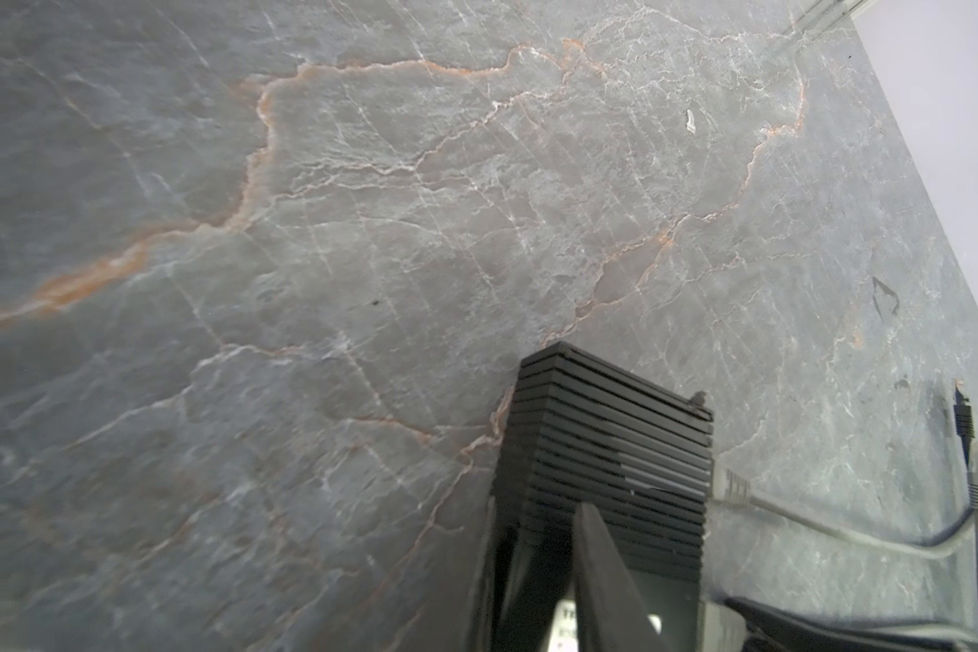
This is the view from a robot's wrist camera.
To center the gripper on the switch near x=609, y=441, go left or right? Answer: Right
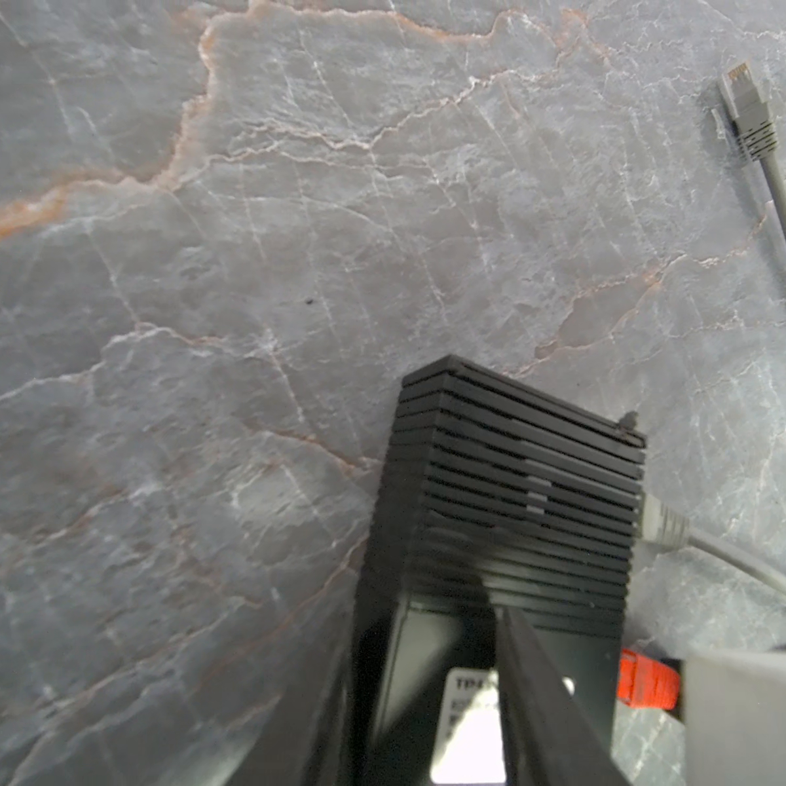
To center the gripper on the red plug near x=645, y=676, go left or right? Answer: Right
